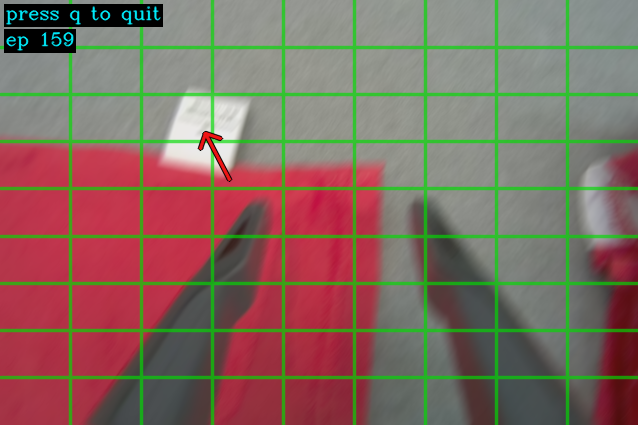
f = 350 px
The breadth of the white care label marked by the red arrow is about 2.9 cm.
